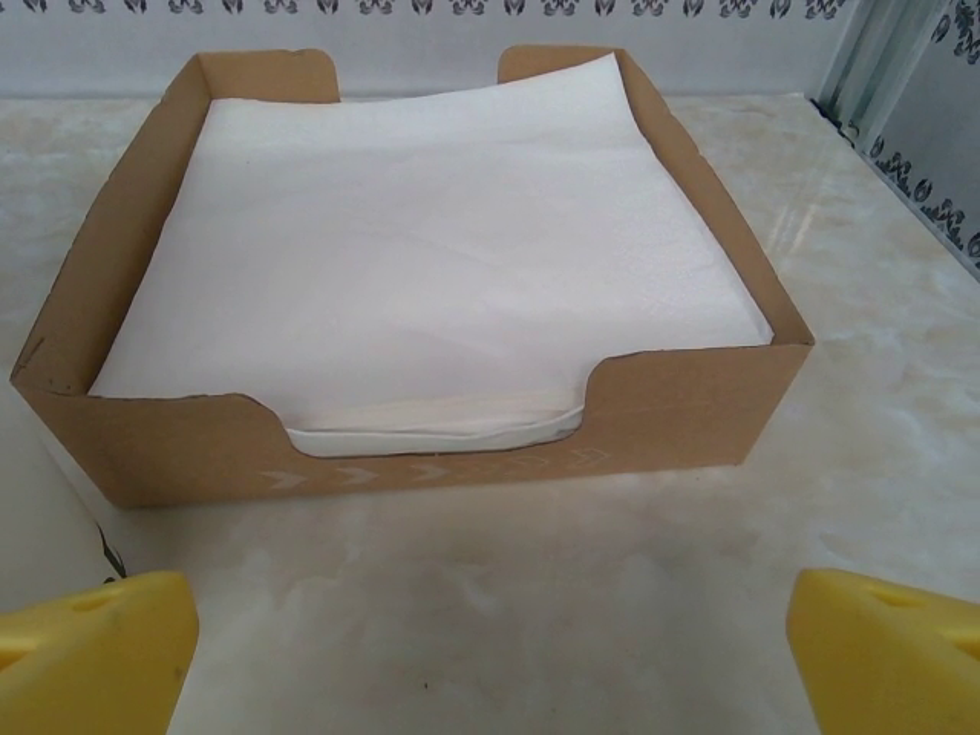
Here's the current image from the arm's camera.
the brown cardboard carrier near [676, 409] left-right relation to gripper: right
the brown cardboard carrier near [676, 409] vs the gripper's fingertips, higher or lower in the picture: higher
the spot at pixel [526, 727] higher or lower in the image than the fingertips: lower
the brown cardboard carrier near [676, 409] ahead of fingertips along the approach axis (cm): 8.4
